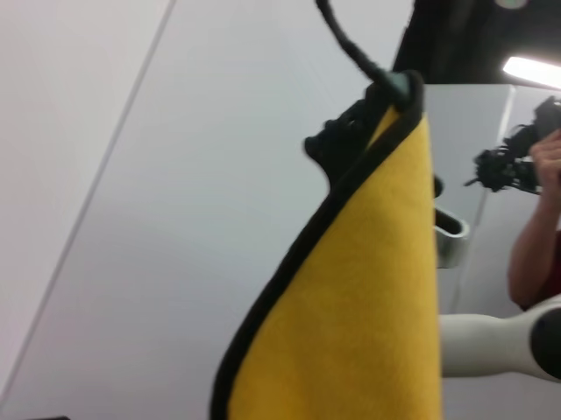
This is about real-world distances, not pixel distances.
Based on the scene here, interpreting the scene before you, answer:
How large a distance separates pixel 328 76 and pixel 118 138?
14.21 inches

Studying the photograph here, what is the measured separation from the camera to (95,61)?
77.2 centimetres

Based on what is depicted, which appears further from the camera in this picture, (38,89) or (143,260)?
(143,260)

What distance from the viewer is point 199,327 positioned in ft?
2.66

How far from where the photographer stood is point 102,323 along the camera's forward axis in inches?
32.07

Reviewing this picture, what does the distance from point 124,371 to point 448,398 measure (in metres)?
0.79

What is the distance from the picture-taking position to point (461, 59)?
436.5cm

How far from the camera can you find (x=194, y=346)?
805mm

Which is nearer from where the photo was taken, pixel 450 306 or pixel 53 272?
pixel 53 272

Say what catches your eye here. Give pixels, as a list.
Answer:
- towel [358,305]

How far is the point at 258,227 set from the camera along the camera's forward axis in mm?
843

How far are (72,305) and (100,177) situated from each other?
8.08 inches

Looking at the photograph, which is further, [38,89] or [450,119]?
[450,119]

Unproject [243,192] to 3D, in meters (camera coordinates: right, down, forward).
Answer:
(-0.051, -0.033, 0.855)

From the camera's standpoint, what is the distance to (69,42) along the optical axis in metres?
0.71

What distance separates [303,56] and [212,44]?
15.5 cm

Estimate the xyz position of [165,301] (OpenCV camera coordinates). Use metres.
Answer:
(-0.168, 0.136, 0.819)

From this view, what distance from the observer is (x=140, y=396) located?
2.595 ft
